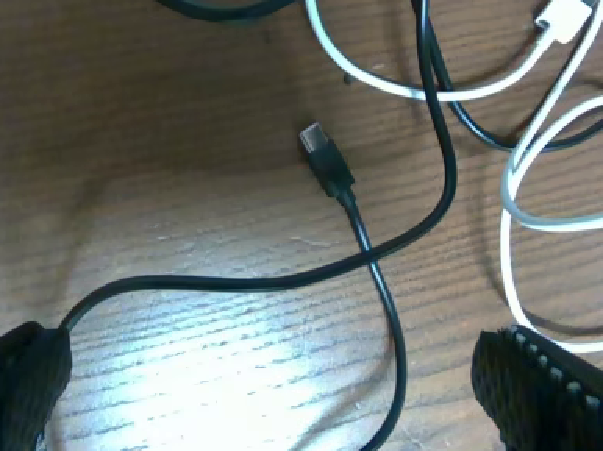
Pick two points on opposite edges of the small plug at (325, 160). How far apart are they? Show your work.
Physical size ≈ 2.4 cm
Opposite edges: (309, 126), (342, 193)
Size in the image = sqrt((342 - 309)^2 + (193 - 126)^2) = 75 px
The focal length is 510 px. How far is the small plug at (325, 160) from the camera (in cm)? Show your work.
Distance from the camera = focal length * physical size / size in the image = 510 * 2.4 / 75 = 16.3 cm
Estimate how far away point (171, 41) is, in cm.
15.3
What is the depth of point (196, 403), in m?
0.16
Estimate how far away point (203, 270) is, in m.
0.16
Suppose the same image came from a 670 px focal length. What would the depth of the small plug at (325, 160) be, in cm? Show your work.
Distance from the camera = focal length * physical size / size in the image = 670 * 2.4 / 75 = 21.4 cm
